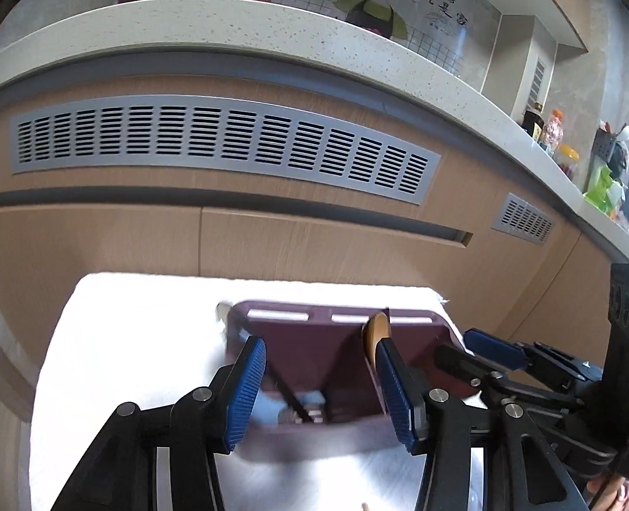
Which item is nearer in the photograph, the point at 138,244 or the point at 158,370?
the point at 158,370

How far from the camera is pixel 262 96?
24.0 centimetres

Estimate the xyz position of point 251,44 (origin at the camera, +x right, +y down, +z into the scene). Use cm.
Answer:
(-5.8, -19.5, 18.6)

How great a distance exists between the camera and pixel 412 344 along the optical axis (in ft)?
0.728

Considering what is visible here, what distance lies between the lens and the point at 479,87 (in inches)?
31.17

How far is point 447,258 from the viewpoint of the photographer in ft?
1.466

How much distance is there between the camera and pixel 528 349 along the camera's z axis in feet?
0.482

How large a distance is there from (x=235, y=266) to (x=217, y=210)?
3.34 inches

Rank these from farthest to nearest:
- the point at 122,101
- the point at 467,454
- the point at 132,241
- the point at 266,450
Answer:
the point at 132,241
the point at 122,101
the point at 266,450
the point at 467,454

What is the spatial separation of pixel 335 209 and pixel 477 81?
1009 millimetres

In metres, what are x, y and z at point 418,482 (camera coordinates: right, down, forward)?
(0.098, 0.214, 0.172)

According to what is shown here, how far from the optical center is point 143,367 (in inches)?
8.17

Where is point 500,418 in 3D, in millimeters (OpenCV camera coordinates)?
(58, 50, 58)

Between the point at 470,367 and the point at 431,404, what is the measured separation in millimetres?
90

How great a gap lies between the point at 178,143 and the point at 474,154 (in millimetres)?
397

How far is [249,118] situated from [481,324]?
762 mm

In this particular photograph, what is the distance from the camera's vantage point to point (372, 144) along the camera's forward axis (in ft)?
0.979

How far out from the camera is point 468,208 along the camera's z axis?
393 mm

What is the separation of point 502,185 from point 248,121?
16.48 inches

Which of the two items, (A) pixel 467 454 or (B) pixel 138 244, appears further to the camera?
(B) pixel 138 244

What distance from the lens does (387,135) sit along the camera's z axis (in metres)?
0.295

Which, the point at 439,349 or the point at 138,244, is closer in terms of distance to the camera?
the point at 439,349

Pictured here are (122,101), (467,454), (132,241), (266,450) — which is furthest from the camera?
(132,241)
